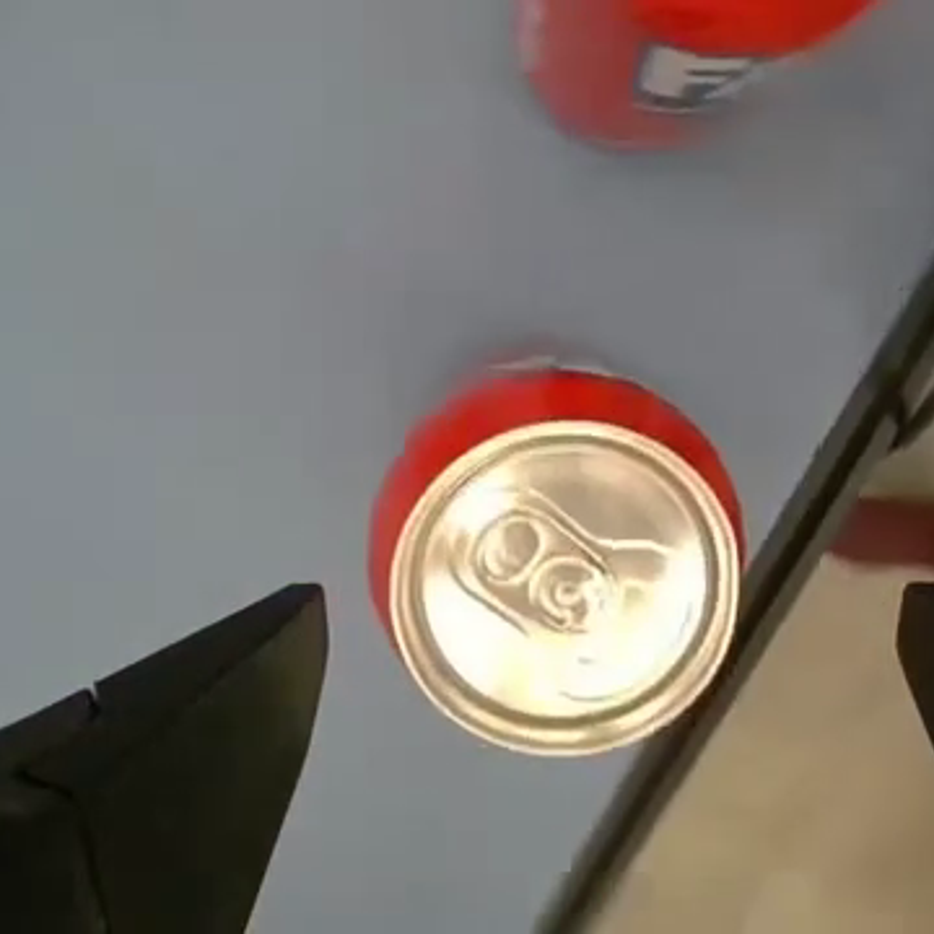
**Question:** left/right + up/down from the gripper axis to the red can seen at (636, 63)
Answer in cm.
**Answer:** 0.7cm right, then 7.3cm up

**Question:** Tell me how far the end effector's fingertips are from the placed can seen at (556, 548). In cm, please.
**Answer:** around 2.0cm

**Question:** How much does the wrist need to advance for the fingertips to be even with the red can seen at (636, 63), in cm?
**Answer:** around 6.7cm

